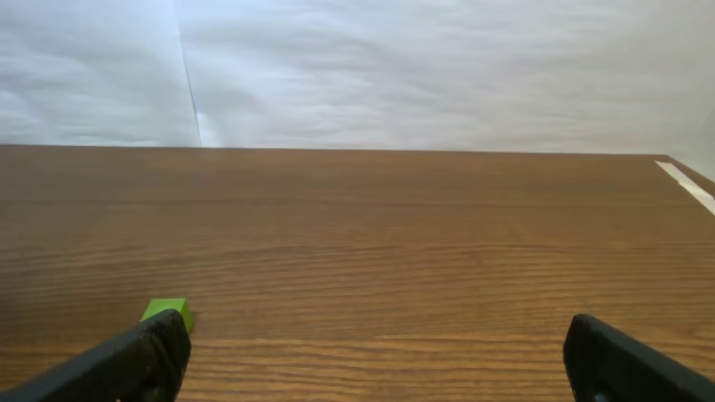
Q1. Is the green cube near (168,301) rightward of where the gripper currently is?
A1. No

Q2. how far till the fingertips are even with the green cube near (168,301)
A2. Approximately 16.0 centimeters.

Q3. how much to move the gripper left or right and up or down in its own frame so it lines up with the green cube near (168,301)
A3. Left: 16.7 centimeters, down: 13.1 centimeters.

